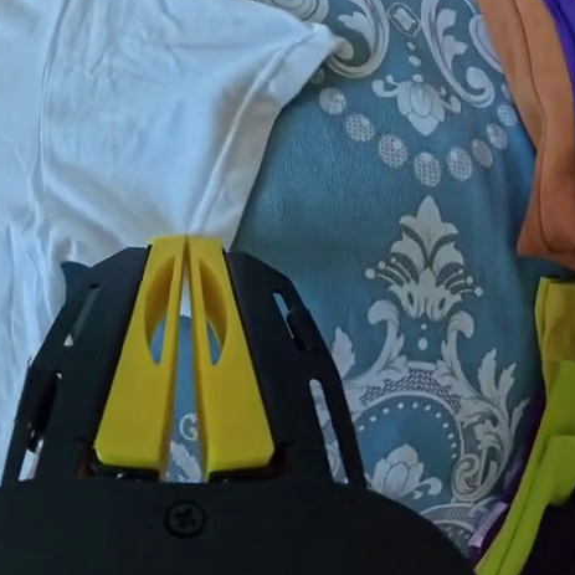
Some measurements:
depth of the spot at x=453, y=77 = 22.9 centimeters.
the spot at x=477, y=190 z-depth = 22.8 centimeters.
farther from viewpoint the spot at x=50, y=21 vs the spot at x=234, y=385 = The spot at x=50, y=21.
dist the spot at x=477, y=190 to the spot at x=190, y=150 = 20.3 centimeters.
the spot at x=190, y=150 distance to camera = 21.5 centimeters.
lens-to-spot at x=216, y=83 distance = 20.7 centimeters.
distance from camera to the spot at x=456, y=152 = 22.7 centimeters.
